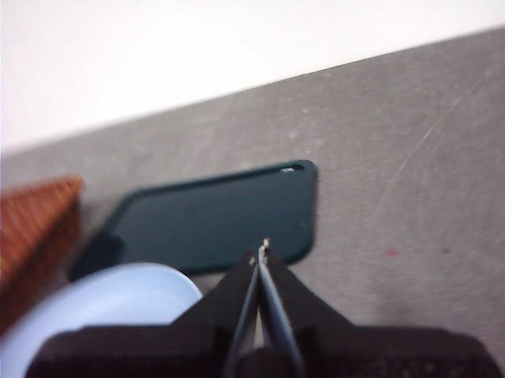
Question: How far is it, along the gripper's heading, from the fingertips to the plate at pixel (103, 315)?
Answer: 151 millimeters

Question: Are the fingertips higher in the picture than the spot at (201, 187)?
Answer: No

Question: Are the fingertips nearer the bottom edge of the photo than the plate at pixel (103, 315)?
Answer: No

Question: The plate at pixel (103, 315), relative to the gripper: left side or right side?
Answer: Left

